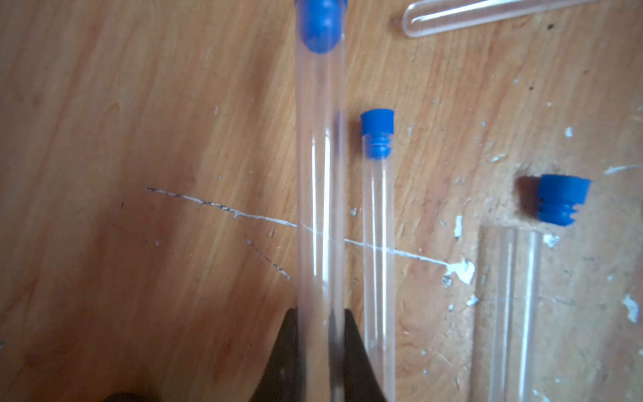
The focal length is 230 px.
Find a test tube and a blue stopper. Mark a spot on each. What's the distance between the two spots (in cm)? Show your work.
Test tube: pixel (373, 306), depth ≈ 10.5 cm
Blue stopper: pixel (563, 191), depth ≈ 9.9 cm
Difference across the image ≈ 9.6 cm
Depth difference = 10.5 - 9.9 = 0.6 cm
Straight-line distance = √(difference across the image² + depth difference²) = √(9.6² + 0.6²) = 9.6 cm
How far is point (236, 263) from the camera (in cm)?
12.2
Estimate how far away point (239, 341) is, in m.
0.12
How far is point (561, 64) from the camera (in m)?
0.11
